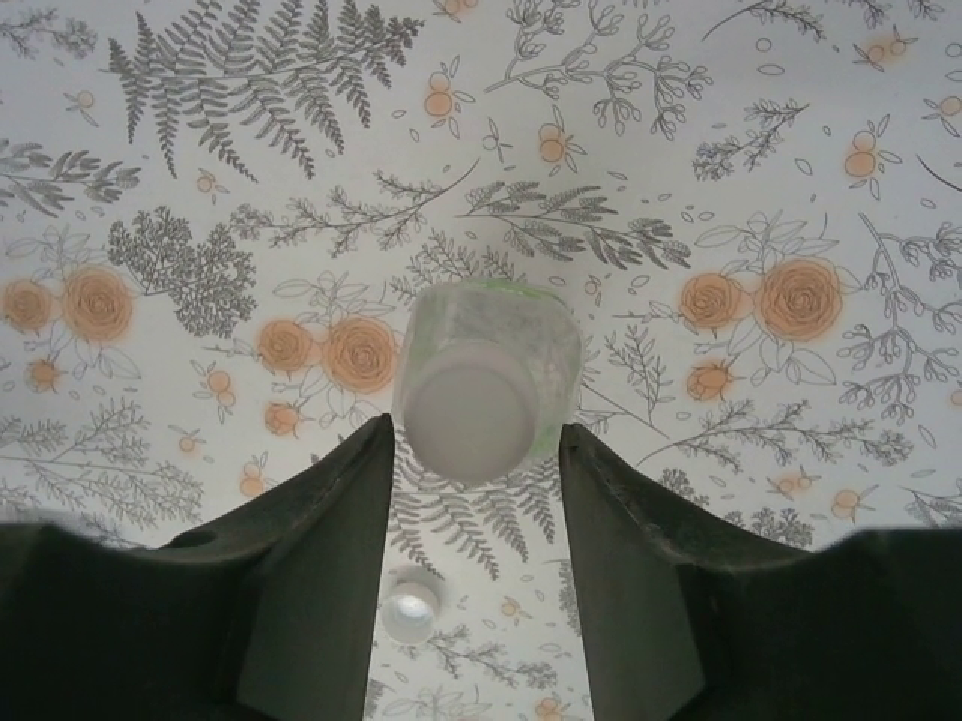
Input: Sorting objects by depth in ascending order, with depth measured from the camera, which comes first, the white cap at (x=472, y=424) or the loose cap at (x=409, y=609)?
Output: The white cap.
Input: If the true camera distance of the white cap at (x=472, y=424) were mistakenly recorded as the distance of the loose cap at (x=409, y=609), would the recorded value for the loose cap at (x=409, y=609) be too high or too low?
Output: Too low.
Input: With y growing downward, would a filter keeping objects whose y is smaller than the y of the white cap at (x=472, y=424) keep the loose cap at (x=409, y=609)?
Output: No.
